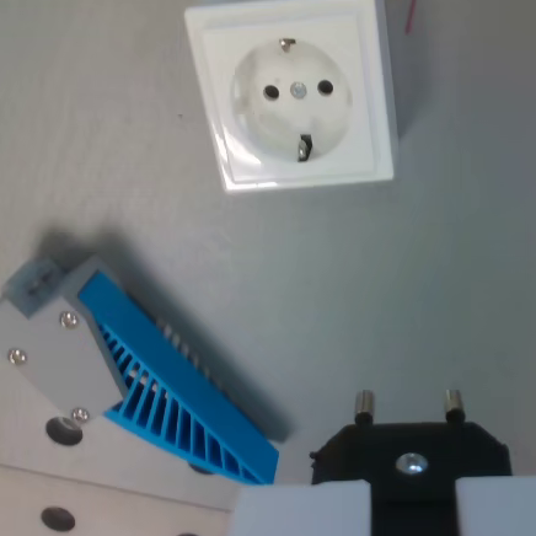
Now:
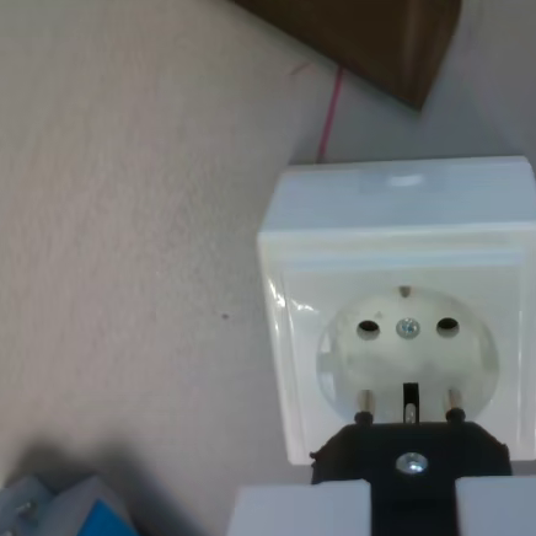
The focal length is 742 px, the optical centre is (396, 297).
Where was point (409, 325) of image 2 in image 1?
[300, 88]
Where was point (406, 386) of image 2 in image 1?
[302, 137]
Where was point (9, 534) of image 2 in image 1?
[35, 283]
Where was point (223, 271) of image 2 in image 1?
[175, 78]
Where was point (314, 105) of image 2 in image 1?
out of view
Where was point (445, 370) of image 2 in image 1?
[328, 122]
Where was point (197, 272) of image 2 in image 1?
[157, 80]
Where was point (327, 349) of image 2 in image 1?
[238, 95]
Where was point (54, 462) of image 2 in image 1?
[65, 246]
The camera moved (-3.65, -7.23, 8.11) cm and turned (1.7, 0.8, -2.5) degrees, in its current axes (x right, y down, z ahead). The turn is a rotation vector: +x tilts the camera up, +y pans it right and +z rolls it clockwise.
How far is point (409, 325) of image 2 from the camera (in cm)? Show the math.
In image 1: (300, 88)
Lens distortion: small
Without the rotation = (300, 88) rotated by (-1.7, -0.8, 2.5) degrees = (299, 107)
Disparity in y = 107 - 325 = -218 px
Pixels from centre = 107 - 297 = -190 px
Depth = (focal length * move down - pixels from centre * move ahead) / disparity = (742 * (-7.23) - (-190) * 8.11) / (-218) = (-5364.66 - (-1540.9)) / (-218) = -3823.76 / (-218) = 17.5 cm
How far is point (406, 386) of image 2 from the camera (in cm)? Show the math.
In image 1: (302, 137)
Lens distortion: small
Without the rotation = (302, 137) rotated by (-1.7, -0.8, 2.5) degrees = (299, 155)
Disparity in y = 155 - 386 = -231 px
Pixels from centre = 155 - 297 = -142 px
Depth = (focal length * move down - pixels from centre * move ahead) / disparity = (742 * (-7.23) - (-142) * 8.11) / (-231) = (-5364.66 - (-1151.62)) / (-231) = -4213.04 / (-231) = 18.2 cm
